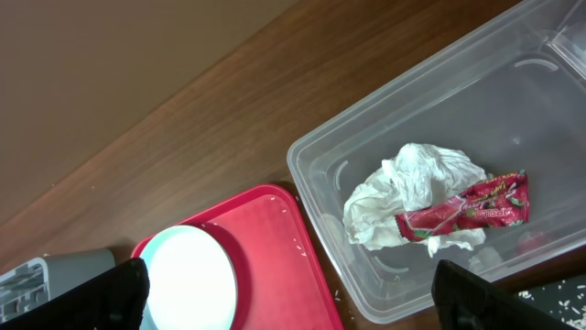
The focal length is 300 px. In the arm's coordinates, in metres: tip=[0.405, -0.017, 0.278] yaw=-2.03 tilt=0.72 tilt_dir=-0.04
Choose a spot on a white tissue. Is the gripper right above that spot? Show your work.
White tissue: pixel (430, 172)
Going straight down, the gripper lands at: (369, 242)
Gap right in the image ≈ 0.069 m
Gap up in the image ≈ 0.074 m
Image right, in the arm's axes = (cos(yaw), sin(yaw)) = (cos(-2.03), sin(-2.03)) = (-0.443, -0.896)
Image up, in the arm's axes = (-sin(yaw), cos(yaw)) = (0.896, -0.443)
Move = gap right × image right + gap up × image up = 0.069 × (-0.443, -0.896) + 0.074 × (0.896, -0.443) = (0.036, -0.095) m
Target = tip + move = (0.405, -0.017) + (0.036, -0.095) = (0.441, -0.112) m
Length of the move = √(0.036² + (-0.095)²) = 0.102 m
Lined up (within 0.02 m)? 0.102 ≥ 0.02, so no
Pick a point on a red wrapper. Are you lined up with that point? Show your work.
Red wrapper: pixel (491, 205)
Going straight down, the gripper lands at: (369, 242)
Gap right in the image ≈ 0.122 m
Gap up in the image ≈ 0.038 m
Image right, in the arm's axes = (cos(yaw), sin(yaw)) = (cos(-2.03), sin(-2.03)) = (-0.443, -0.896)
Image up, in the arm's axes = (-sin(yaw), cos(yaw)) = (0.896, -0.443)
Move = gap right × image right + gap up × image up = 0.122 × (-0.443, -0.896) + 0.038 × (0.896, -0.443) = (-0.020, -0.126) m
Target = tip + move = (0.405, -0.017) + (-0.020, -0.126) = (0.385, -0.143) m
Length of the move = √((-0.020)² + (-0.126)²) = 0.128 m
Lined up (within 0.02 m)? 0.128 ≥ 0.02, so no
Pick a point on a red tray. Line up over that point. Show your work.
Red tray: pixel (253, 223)
Going straight down, the gripper lands at: (369, 242)
Gap right in the image ≈ -0.159 m
Gap up in the image ≈ 0.022 m
Image right, in the arm's axes = (cos(yaw), sin(yaw)) = (cos(-2.03), sin(-2.03)) = (-0.443, -0.896)
Image up, in the arm's axes = (-sin(yaw), cos(yaw)) = (0.896, -0.443)
Move = gap right × image right + gap up × image up = -0.159 × (-0.443, -0.896) + 0.022 × (0.896, -0.443) = (0.090, 0.133) m
Target = tip + move = (0.405, -0.017) + (0.090, 0.133) = (0.495, 0.116) m
Length of the move = √(0.090² + 0.133²) = 0.161 m
Lined up before moving (within 0.02 m)? 0.161 ≥ 0.02, so no
